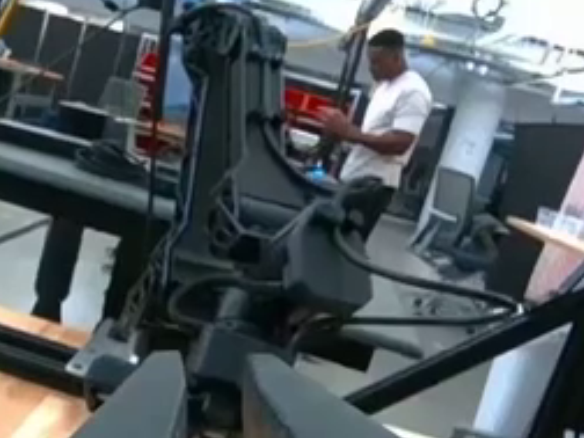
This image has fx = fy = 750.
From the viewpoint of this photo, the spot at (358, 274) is 51 centimetres away.
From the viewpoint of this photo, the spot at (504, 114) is 518 centimetres away.
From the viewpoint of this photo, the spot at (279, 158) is 62 centimetres away.
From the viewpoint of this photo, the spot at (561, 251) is 317 centimetres away.
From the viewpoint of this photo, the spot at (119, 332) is 81 centimetres away.
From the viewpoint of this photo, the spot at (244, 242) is 54 centimetres away.
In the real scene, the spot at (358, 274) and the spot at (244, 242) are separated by 9 centimetres, point to point.
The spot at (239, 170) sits 60 centimetres from the camera.
